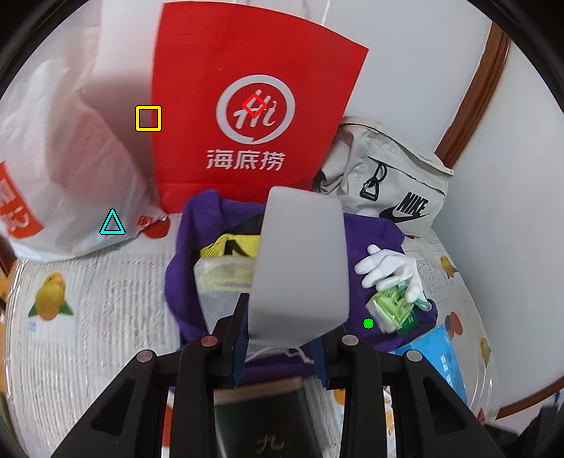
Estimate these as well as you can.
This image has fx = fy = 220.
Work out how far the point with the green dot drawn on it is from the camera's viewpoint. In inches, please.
Close to 9.9 inches.
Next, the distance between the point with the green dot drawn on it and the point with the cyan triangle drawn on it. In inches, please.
Around 13.2 inches, point to point.
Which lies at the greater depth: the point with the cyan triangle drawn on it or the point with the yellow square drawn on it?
I think the point with the yellow square drawn on it.
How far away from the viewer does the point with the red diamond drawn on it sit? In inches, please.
It's roughly 7.6 inches from the lens.
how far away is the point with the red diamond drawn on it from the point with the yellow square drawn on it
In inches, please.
Best guess: 7.2 inches.
